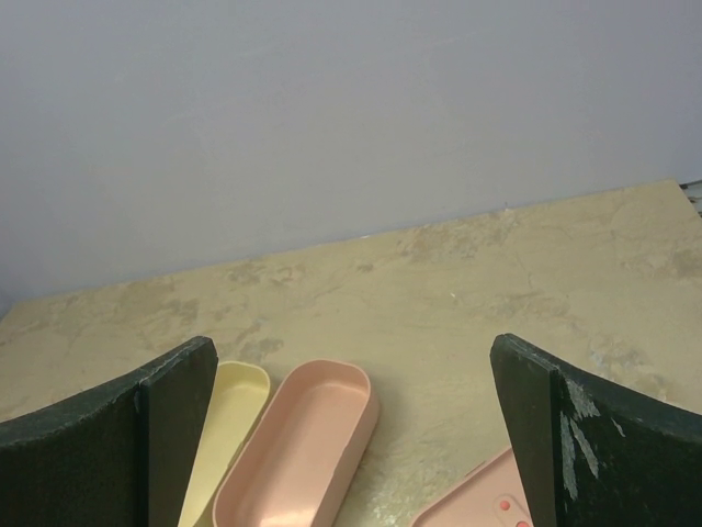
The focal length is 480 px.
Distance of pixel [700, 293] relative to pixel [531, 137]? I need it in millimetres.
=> It's about 252mm.
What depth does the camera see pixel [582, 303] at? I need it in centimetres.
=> Pixel [582, 303] sits about 49.9cm away.
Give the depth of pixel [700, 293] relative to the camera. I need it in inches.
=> 18.2in.
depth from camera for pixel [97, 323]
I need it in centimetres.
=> It's 76.3cm away.
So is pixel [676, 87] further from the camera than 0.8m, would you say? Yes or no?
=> no
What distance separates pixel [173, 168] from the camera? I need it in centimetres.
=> Pixel [173, 168] sits about 67.2cm away.
